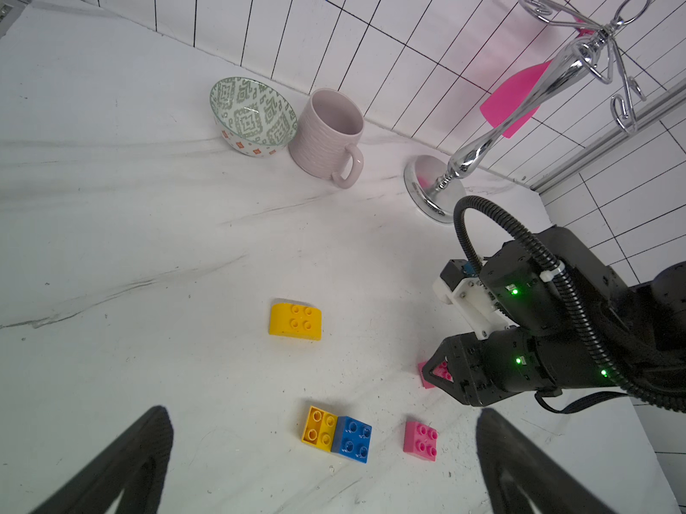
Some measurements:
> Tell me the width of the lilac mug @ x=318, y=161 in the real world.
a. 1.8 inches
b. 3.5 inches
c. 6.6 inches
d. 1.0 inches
b
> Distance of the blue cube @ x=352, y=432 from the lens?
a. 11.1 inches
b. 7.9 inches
a
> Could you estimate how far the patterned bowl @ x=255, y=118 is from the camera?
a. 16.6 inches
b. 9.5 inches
a
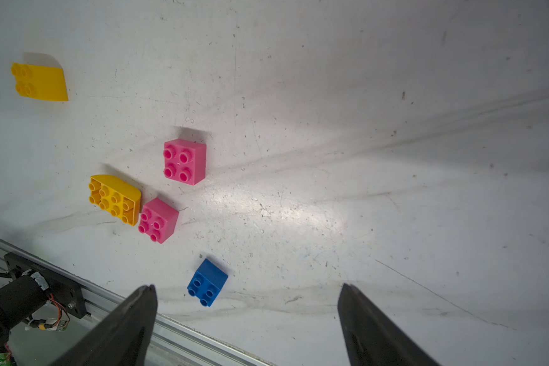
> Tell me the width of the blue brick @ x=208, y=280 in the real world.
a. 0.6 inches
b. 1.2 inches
b
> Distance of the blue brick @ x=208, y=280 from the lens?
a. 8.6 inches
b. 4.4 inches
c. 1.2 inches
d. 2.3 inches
a
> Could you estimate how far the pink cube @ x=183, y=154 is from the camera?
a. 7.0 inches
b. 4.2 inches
a
